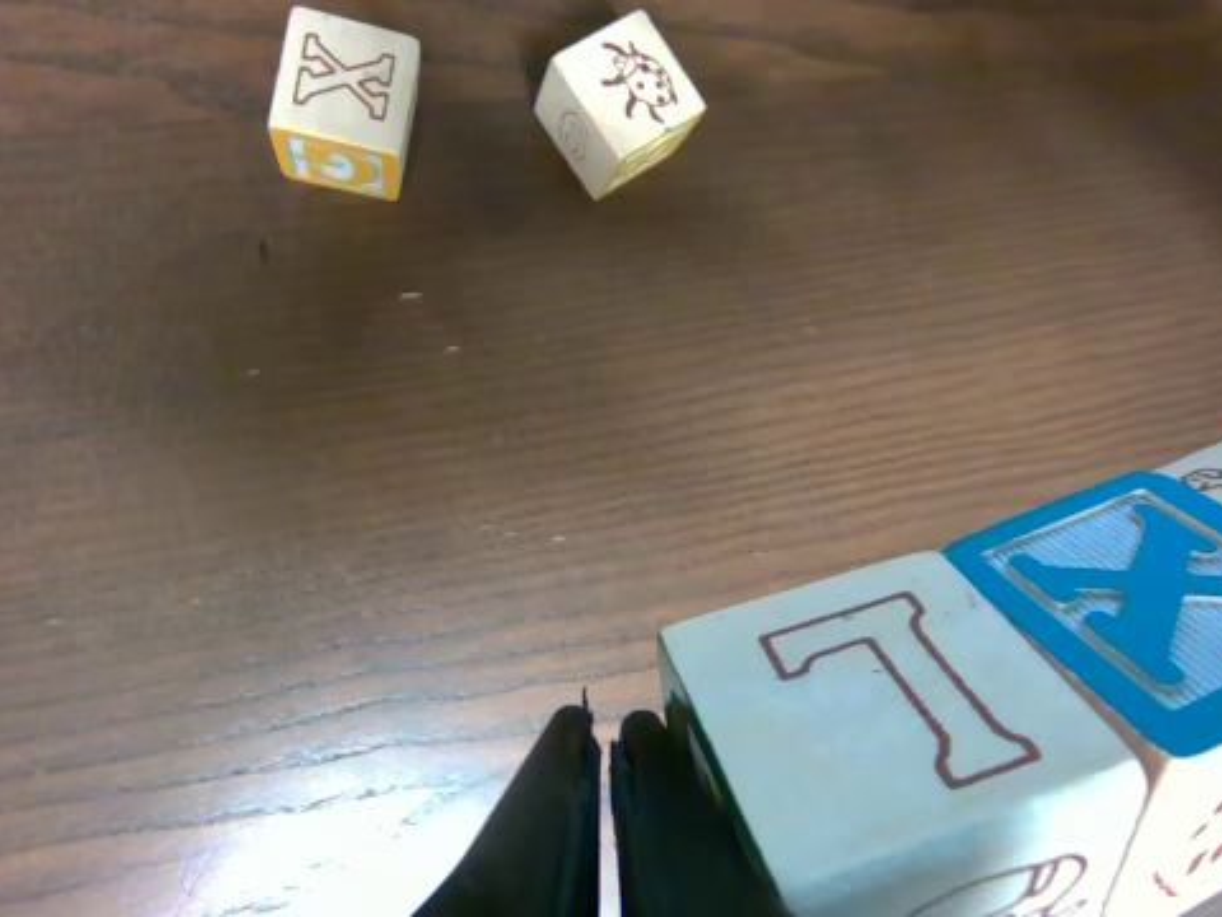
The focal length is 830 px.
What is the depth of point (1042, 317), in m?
0.27
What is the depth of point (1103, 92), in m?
0.28
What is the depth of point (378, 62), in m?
0.19
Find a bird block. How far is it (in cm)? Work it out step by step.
Pixel: (619, 105)
Opposite edges: (555, 143), (675, 62)
Span in pixels = sqrt((675 - 555)**2 + (143 - 62)**2) = 145 px
Physical span ~ 3.8 cm
Depth = focal length * physical span / span in pixels = 830 * 3.8 / 145 = 21.8 cm
